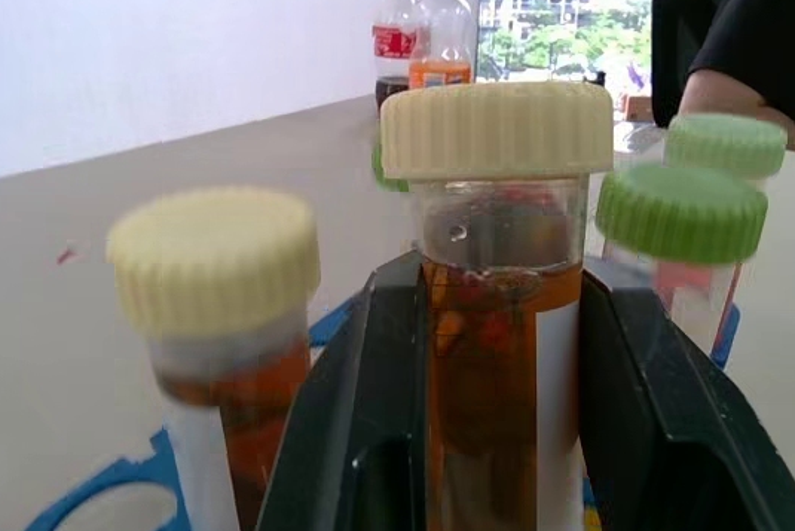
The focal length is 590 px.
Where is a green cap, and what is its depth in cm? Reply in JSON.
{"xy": [696, 216], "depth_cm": 12.3}
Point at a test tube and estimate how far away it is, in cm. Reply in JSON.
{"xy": [214, 265], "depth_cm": 9.1}
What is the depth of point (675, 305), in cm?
13.5
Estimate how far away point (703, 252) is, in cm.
12.6
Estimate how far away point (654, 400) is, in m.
0.062
